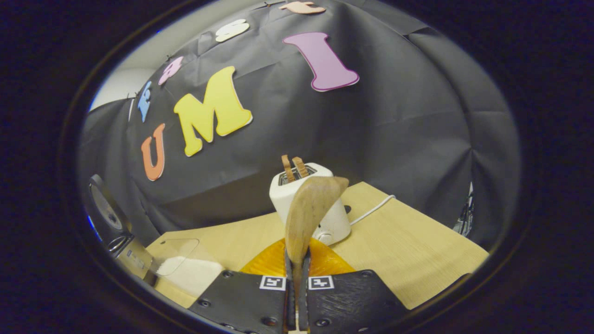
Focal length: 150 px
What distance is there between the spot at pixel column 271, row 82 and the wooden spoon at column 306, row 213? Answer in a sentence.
The spot at pixel column 271, row 82 and the wooden spoon at column 306, row 213 are 0.483 meters apart.
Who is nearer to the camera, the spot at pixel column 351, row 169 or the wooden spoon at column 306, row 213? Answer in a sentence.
Between the wooden spoon at column 306, row 213 and the spot at pixel column 351, row 169, the nearer to the camera turns out to be the wooden spoon at column 306, row 213.
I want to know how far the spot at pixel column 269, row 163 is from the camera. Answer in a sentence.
The spot at pixel column 269, row 163 has a depth from the camera of 0.484 meters.
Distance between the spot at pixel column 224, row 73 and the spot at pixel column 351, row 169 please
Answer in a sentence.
From the spot at pixel column 224, row 73 to the spot at pixel column 351, row 169 it is 0.634 meters.
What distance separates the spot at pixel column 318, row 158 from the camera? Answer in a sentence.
The estimated depth of the spot at pixel column 318, row 158 from the camera is 0.477 meters.
